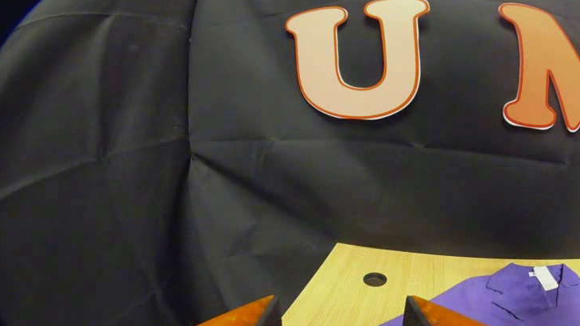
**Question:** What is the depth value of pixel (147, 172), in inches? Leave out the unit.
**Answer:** 22.3

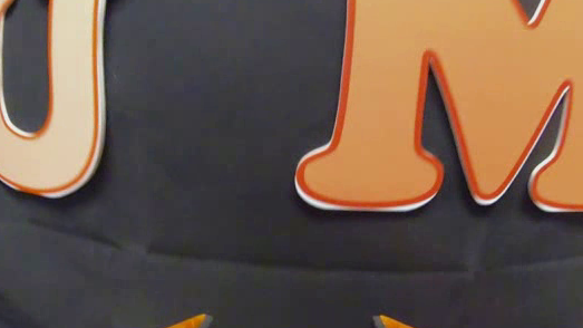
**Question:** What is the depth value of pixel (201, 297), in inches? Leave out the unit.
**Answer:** 14.4

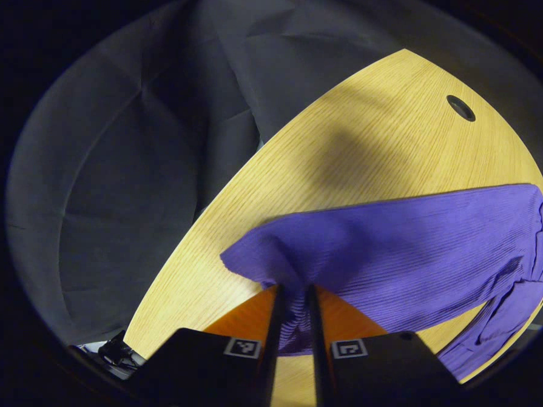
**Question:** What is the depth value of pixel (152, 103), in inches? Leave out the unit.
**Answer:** 12.4

